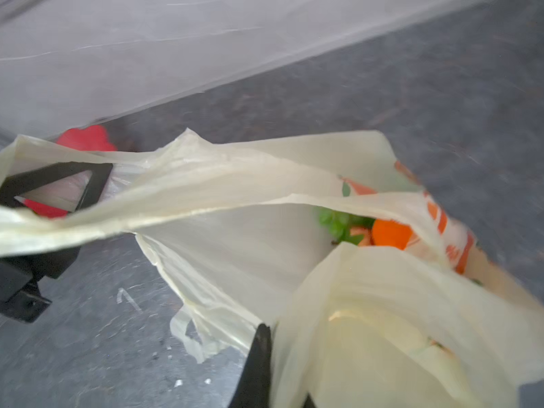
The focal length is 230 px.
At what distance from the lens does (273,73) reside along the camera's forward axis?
45.6 centimetres

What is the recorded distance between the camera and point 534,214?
28.8cm

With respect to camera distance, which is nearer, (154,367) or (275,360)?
(275,360)

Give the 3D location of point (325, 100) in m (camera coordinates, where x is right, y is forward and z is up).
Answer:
(0.096, 0.410, 0.175)

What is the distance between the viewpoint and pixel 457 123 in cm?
33.9

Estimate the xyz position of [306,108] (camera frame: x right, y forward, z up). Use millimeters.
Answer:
(62, 416, 163)

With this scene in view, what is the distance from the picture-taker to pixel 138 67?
46.4cm

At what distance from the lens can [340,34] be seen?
42.9 cm

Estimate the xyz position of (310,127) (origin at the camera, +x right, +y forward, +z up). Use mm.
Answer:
(69, 405, 127)

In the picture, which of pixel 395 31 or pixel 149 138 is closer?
pixel 395 31

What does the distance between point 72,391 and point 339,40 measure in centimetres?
77.8

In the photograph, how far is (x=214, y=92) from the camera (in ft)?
1.60

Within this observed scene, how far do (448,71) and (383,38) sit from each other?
0.404 feet

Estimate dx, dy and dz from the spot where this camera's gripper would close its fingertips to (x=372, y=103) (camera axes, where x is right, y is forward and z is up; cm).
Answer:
(17.1, 28.9, 20.8)

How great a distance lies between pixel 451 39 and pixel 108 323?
75.5 centimetres

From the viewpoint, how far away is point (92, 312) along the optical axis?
439 mm

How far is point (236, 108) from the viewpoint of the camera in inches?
18.13

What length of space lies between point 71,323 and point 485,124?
2.568 feet

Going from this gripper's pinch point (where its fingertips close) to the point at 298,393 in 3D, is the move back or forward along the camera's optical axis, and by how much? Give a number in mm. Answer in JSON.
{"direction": "back", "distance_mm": 35}

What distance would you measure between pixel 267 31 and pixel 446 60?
30.6 cm

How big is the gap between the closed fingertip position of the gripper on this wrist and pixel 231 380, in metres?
0.32

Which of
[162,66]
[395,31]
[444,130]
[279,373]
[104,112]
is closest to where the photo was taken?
[279,373]

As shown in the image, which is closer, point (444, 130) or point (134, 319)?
point (444, 130)

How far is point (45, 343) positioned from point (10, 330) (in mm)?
118

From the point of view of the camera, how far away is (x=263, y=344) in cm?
7.9

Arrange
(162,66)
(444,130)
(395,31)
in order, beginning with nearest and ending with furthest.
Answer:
(444,130), (395,31), (162,66)

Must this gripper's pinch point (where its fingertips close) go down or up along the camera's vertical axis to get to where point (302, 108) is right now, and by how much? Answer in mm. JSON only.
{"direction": "up", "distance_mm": 215}
